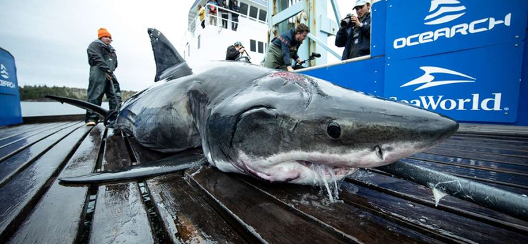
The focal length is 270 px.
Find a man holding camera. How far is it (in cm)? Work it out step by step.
Position in the image: (286, 48)
Edge pixels: (270, 67), (305, 24)
Size in pixels = sqrt((305 - 270)^2 + (67 - 24)^2) = 55 px
Actual size: about 87.2 cm
Distance = focal length * actual size / size in pixels = 270 * 87.2 / 55 = 428.1 cm
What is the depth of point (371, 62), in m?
3.38
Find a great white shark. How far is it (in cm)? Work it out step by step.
Position in the image: (270, 121)
Edge pixels: (53, 97), (452, 134)
Size in pixels = sqrt((452 - 53)^2 + (134 - 97)^2) = 401 px
Actual size: about 188.4 cm
Distance = focal length * actual size / size in pixels = 270 * 188.4 / 401 = 126.9 cm
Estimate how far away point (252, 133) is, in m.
1.26
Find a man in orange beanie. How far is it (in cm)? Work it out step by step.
Position in the image: (102, 74)
Edge pixels: (94, 124), (103, 28)
Size in pixels = sqrt((103 - 94)^2 + (124 - 28)^2) = 96 px
Actual size: about 147.5 cm
Distance = focal length * actual size / size in pixels = 270 * 147.5 / 96 = 414.8 cm
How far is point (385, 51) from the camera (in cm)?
322.7
